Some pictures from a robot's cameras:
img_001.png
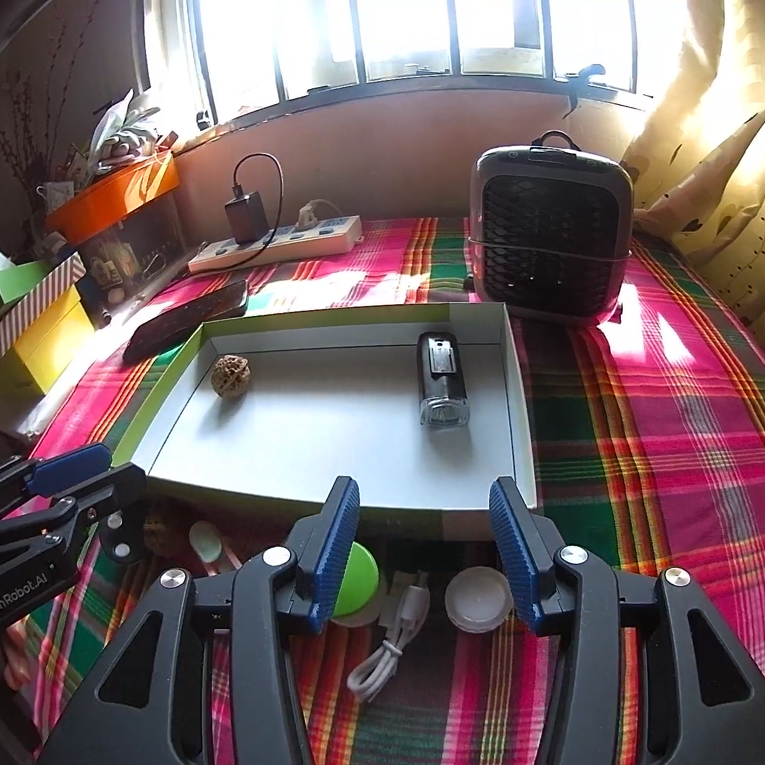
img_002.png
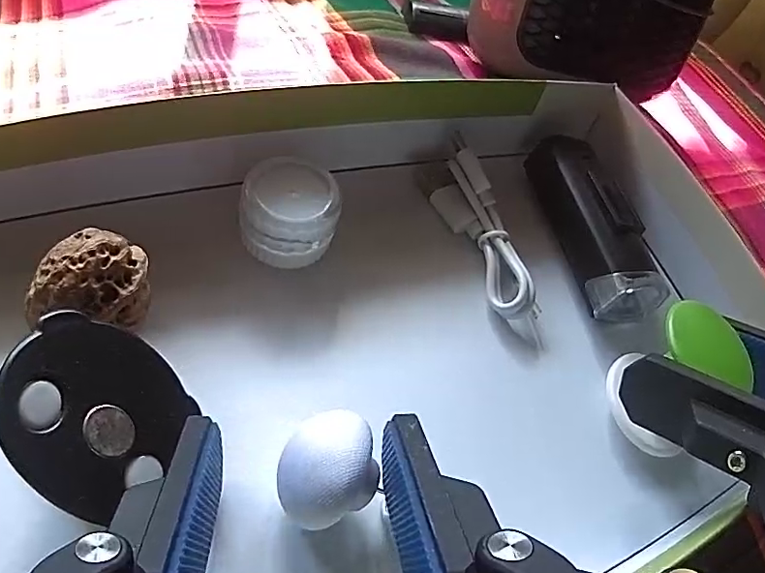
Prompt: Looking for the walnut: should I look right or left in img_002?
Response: left

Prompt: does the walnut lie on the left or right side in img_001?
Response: left

